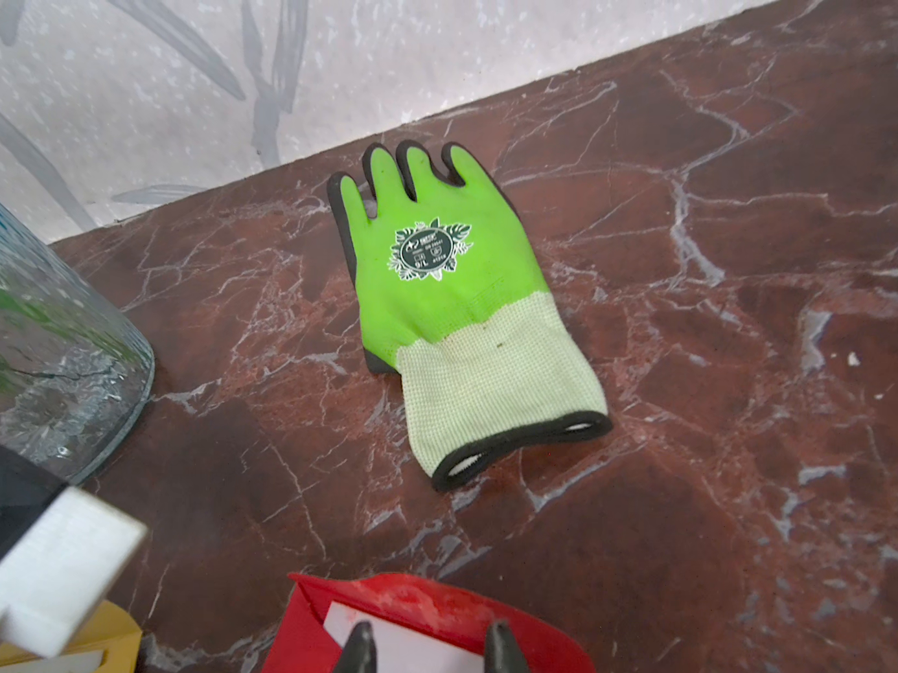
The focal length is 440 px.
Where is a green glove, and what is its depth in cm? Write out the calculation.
Position in the image: (461, 325)
Endpoints: (365, 349), (537, 265)
Apparent size = √((537 - 365)² + (349 - 265)²) = 191 px
True size ≈ 9.1 cm
Depth = focal length × true size / apparent size = 440 × 9.1 / 191 = 21.0 cm
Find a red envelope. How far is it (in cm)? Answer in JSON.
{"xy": [444, 611], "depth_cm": 14.6}
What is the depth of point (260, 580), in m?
0.179
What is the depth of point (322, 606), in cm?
16.2
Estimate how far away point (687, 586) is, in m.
0.140
